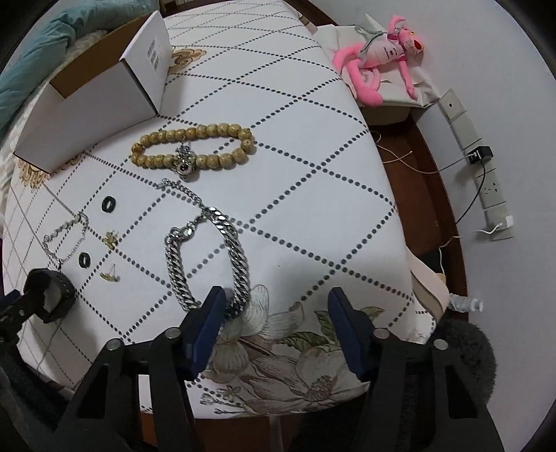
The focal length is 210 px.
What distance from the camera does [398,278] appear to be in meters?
0.127

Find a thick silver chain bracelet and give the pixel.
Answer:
[209, 254]

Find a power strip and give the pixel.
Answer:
(487, 181)

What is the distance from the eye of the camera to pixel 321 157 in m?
0.140

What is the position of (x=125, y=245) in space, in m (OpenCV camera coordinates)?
(-0.110, 0.007, 0.128)

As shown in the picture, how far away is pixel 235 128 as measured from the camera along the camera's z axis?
135 mm

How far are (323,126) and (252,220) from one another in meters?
0.089

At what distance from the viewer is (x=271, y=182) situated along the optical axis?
0.448 ft

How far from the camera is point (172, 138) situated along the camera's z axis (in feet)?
0.449

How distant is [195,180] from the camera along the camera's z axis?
0.136 metres

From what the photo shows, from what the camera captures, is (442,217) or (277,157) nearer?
(277,157)

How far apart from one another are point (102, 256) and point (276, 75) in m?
0.211

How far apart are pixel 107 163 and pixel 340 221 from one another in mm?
198

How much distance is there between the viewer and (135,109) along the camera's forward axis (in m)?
0.127

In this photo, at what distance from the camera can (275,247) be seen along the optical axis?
0.130 metres

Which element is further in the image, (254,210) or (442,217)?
(442,217)

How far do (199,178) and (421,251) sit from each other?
683mm

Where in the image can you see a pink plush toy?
(379, 56)

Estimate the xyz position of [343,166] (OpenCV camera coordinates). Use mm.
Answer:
(47, -49, 139)

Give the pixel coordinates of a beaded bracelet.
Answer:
(191, 150)
